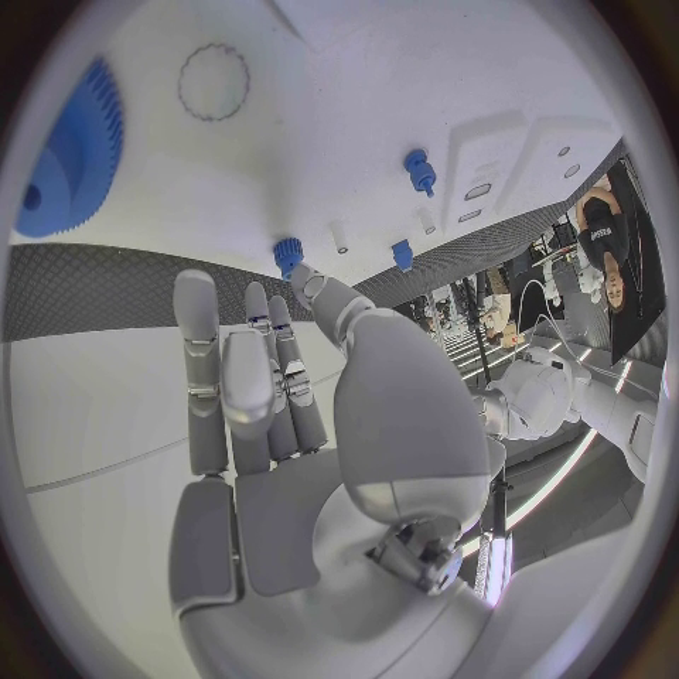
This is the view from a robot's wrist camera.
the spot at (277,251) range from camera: 13.2cm
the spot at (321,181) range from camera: 9.1cm
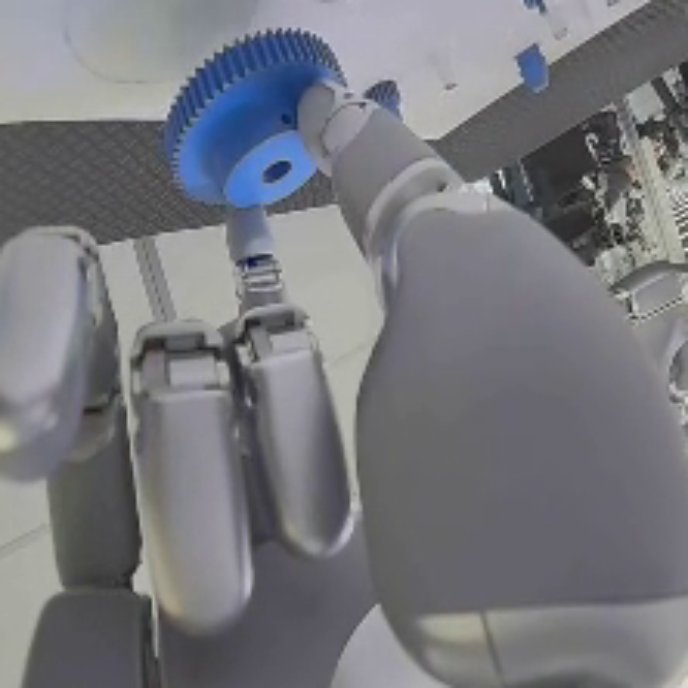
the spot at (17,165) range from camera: 14.7cm
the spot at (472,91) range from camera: 28.9cm
